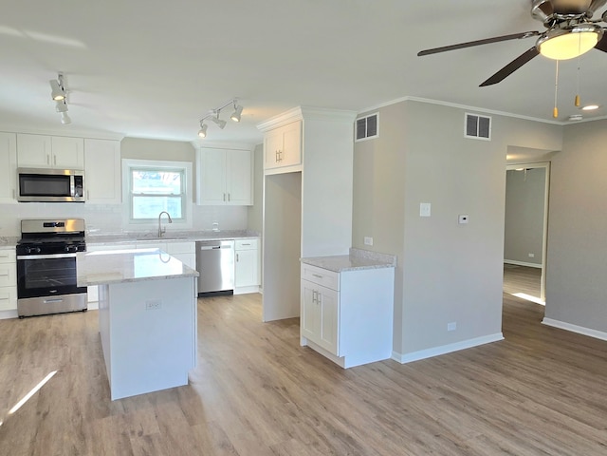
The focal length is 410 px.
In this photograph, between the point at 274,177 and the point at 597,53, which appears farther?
the point at 274,177

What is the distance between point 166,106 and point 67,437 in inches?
115

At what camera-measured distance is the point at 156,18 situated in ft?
6.95

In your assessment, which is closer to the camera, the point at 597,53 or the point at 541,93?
the point at 597,53

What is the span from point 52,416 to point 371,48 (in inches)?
126

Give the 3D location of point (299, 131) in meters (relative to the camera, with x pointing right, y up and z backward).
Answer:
(-0.04, 0.99, -4.23)

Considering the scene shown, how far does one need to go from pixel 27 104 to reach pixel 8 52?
165 centimetres

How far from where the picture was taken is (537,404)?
3.04m

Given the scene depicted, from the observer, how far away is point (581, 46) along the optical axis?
5.99 ft

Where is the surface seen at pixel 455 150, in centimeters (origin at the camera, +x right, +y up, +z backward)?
(147, 75, -398)

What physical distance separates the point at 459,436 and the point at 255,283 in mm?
4332

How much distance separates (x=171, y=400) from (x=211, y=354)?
0.89 meters

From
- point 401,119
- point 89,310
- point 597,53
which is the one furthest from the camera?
point 89,310

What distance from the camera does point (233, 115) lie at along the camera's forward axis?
365cm

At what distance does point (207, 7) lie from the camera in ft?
6.54

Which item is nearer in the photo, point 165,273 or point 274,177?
point 165,273

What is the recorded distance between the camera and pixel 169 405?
298 centimetres

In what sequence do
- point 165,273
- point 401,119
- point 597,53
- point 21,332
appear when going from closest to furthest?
point 597,53, point 165,273, point 401,119, point 21,332

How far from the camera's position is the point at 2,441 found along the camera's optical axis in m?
2.50

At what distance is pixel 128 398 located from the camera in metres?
3.07

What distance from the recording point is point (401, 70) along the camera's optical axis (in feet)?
9.61

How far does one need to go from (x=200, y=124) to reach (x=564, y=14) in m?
3.91

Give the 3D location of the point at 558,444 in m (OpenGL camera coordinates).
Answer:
(1.57, -1.33, -2.54)
